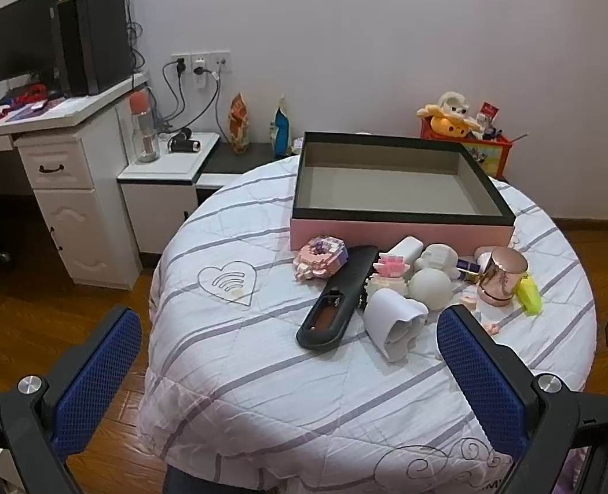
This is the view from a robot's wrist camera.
(1) does the spot at [325, 57] sit closer to the lens than the spot at [339, 144] does
Write 1 for yes and 0 for no.
Solution: 0
(2) I need to know if the spot at [127, 264] is closer than 3 metres to the camera. Write 1 for yes and 0 for no.
Solution: 1
(3) What's the distance to the spot at [59, 284] from the camera position? Give it in meters. Number only.
Solution: 1.29
(4) Calculate the distance from the spot at [339, 144] to the spot at [59, 284]. Give it in meters. Number only.
Solution: 1.37
(5) Where along the depth axis is the spot at [28, 259], counting from the camera? Give it in meters. Number only.
Solution: 1.38
(6) If you measured straight from the spot at [325, 57] to the spot at [249, 420] with a ruler, what would you get? Give it in meters. Number only.
Solution: 1.30
(7) Depth reading at the spot at [558, 116]? Give it in meters. Number only.
Solution: 1.28
